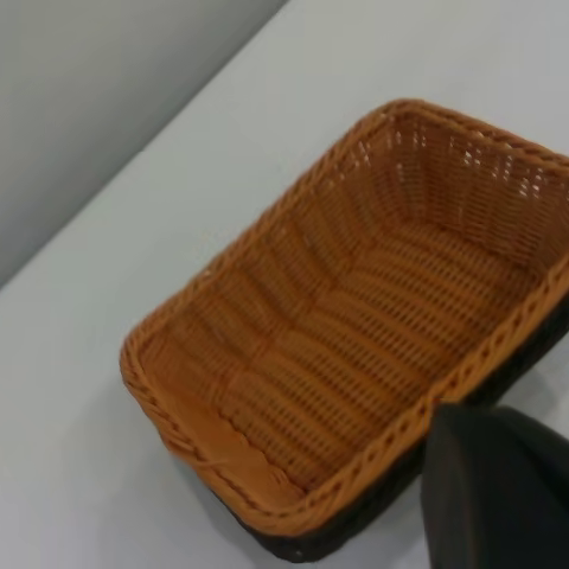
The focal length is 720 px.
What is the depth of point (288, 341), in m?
0.567
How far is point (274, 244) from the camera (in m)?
0.547
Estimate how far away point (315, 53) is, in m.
0.856
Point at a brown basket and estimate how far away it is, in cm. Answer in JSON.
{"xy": [363, 343], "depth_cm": 53.9}
